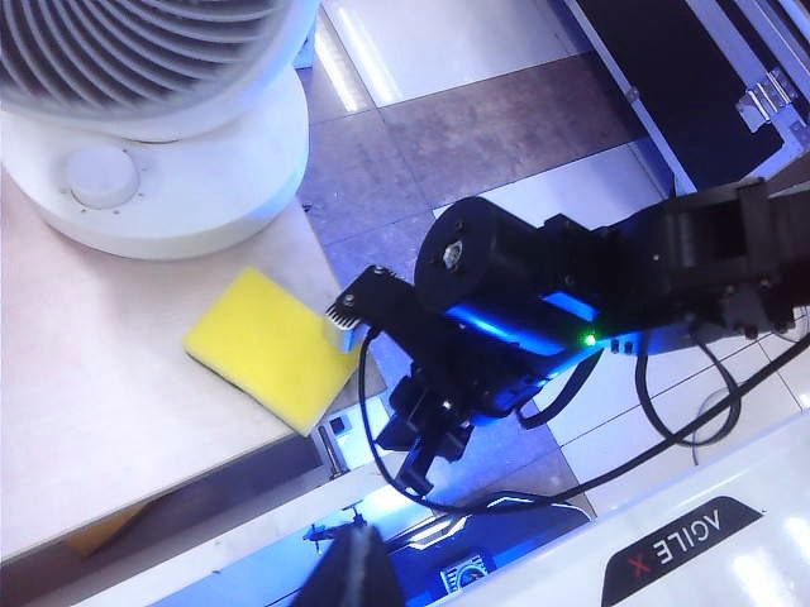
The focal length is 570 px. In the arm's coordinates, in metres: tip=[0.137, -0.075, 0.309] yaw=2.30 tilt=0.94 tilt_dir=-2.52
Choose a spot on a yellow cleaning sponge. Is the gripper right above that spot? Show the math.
Yellow cleaning sponge: pixel (260, 338)
Going straight down, the gripper lands at: (324, 558)
Error right in the image ≈ -0.054 m
Error up in the image ≈ 0.129 m
Image right, in the arm's axes = (cos(yaw), sin(yaw)) = (cos(2.30), sin(2.30)) = (-0.666, 0.746)
Image up, in the arm's axes = (-sin(yaw), cos(yaw)) = (-0.746, -0.666)
Move = error right * image right + error up * image up = -0.054 * (-0.666, 0.746) + 0.129 * (-0.746, -0.666) = (-0.060, -0.126) m
Target = tip + move = (0.137, -0.075) + (-0.060, -0.126) = (0.077, -0.201) m
Distance to move = sqrt((-0.060)^2 + (-0.126)^2) = 0.140 m
Lined up (within 0.02 m)? 0.140 >= 0.02, so no
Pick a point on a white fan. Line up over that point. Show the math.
White fan: pixel (133, 152)
Going straight down, the gripper lands at: (324, 558)
Error right in the image ≈ -0.148 m
Error up in the image ≈ 0.241 m
Image right, in the arm's axes = (cos(yaw), sin(yaw)) = (cos(2.30), sin(2.30)) = (-0.666, 0.746)
Image up, in the arm's axes = (-sin(yaw), cos(yaw)) = (-0.746, -0.666)
Move = error right * image right + error up * image up = -0.148 * (-0.666, 0.746) + 0.241 * (-0.746, -0.666) = (-0.081, -0.271) m
Target = tip + move = (0.137, -0.075) + (-0.081, -0.271) = (0.056, -0.346) m
Distance to move = sqrt((-0.081)^2 + (-0.271)^2) = 0.283 m
Lined up to begin with (within 0.02 m)? 0.283 >= 0.02, so no
